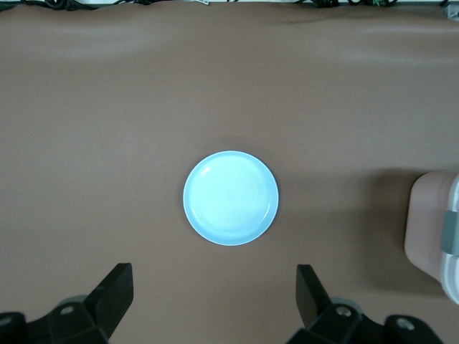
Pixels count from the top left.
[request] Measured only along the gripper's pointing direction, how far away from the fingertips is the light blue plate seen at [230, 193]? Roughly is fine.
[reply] About 39cm, forward only.
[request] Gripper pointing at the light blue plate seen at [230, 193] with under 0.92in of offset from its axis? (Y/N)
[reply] Y
